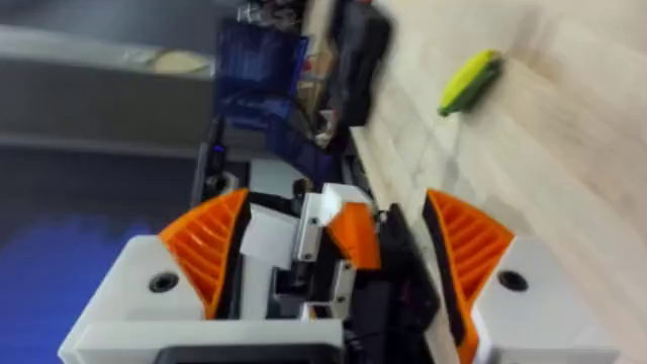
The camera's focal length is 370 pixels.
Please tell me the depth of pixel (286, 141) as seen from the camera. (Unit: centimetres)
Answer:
109.8 cm.
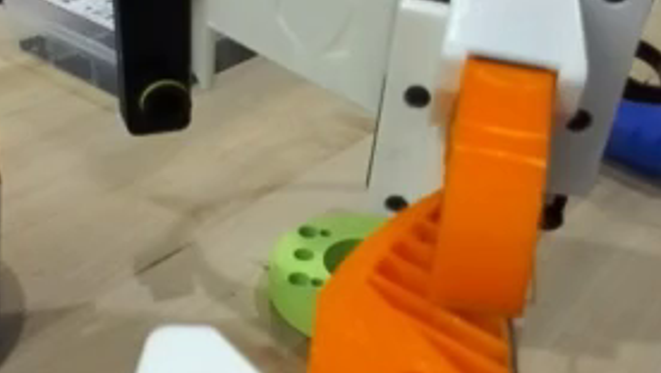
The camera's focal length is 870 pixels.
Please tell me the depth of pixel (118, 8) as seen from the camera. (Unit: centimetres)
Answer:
31.0 cm.
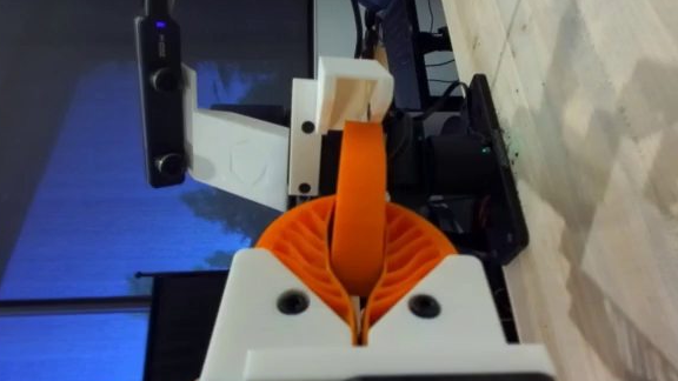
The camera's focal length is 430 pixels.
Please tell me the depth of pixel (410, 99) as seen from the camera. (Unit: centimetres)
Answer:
83.3 cm.
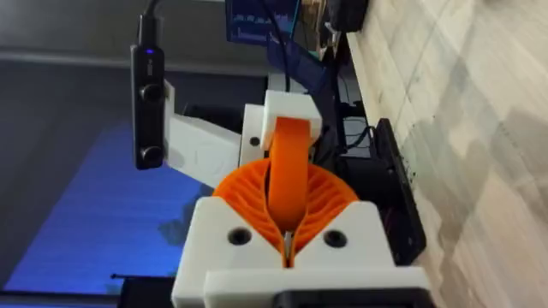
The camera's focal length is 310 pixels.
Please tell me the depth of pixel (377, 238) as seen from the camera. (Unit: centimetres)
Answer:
11.2 cm.
